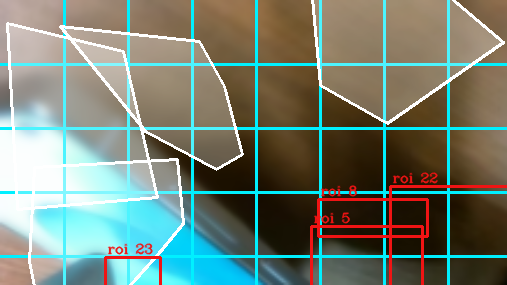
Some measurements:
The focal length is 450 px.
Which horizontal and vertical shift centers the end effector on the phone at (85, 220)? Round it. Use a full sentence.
The end effector points straight at the phone at (85, 220) after shifting 5 centimetres to the left and 1 centimetre up.
